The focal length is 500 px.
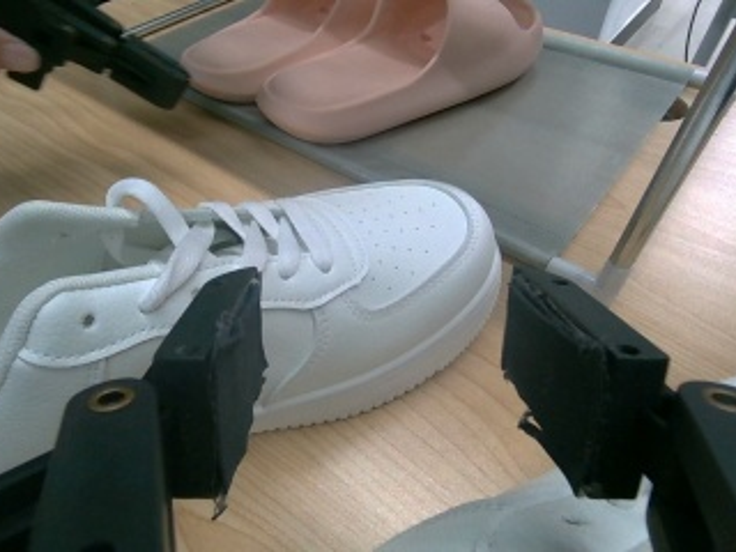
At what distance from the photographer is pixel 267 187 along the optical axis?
32.3 centimetres

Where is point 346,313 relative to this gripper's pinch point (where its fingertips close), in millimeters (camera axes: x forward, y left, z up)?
(69, 11, -7)

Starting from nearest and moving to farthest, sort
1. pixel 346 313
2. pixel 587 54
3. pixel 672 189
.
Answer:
pixel 346 313 < pixel 672 189 < pixel 587 54

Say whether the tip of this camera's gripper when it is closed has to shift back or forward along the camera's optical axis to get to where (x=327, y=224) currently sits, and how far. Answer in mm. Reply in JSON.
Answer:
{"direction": "forward", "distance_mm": 85}

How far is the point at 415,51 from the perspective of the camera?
39.6 cm

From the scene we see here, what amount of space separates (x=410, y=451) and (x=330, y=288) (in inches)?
3.13

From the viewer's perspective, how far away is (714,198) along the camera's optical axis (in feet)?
1.03

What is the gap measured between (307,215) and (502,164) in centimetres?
18.2

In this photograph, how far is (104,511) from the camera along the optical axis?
1.90 inches

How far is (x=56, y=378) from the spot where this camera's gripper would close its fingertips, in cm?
8.9

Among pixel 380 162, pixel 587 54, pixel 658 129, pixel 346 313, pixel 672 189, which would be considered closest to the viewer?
pixel 346 313

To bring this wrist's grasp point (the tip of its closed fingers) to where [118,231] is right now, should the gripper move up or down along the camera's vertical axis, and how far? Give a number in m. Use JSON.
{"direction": "up", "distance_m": 0.022}

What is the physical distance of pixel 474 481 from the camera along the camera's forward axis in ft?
0.65

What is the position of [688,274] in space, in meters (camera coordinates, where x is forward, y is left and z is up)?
(0.273, -0.170, 0.001)

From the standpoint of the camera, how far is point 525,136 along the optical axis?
0.35 meters

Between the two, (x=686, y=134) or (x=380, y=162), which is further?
(x=380, y=162)

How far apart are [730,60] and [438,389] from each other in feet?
0.52

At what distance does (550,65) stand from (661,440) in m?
0.42

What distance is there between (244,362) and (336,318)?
0.09 metres

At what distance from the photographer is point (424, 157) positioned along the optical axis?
338mm

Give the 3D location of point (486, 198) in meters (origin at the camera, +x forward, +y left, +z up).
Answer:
(0.309, -0.072, 0.047)

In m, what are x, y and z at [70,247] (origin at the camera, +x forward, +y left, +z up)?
(0.168, 0.104, 0.010)

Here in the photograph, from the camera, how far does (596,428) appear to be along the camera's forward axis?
75 millimetres

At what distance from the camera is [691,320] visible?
0.25 m

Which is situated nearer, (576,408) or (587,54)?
(576,408)

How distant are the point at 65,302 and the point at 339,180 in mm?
220

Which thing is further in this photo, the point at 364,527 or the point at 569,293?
the point at 364,527
